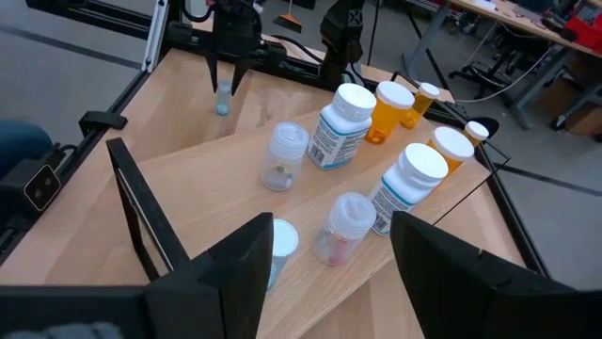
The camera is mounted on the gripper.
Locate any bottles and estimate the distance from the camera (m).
339,226, 0.22 meters

